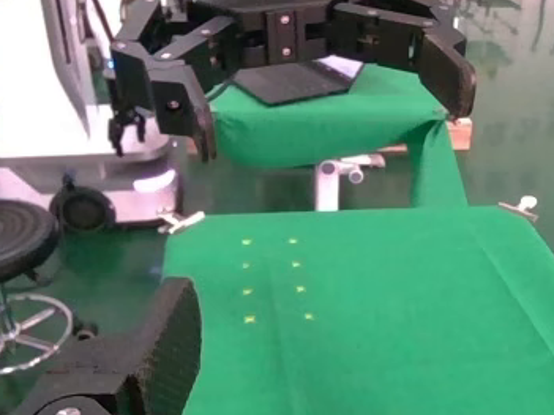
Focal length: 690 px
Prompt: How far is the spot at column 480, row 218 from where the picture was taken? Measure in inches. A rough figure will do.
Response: Roughly 39 in from the viewpoint.

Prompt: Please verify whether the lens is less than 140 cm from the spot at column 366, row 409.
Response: Yes.

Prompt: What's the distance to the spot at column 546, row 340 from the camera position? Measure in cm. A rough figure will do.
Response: 75 cm, roughly.

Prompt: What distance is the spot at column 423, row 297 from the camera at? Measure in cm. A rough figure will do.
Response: Close to 83 cm.

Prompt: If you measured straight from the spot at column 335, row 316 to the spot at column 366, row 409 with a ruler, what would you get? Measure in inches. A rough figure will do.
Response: Somewhere around 6 in.

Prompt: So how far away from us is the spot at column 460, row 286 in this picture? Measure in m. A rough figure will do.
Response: Approximately 0.85 m.

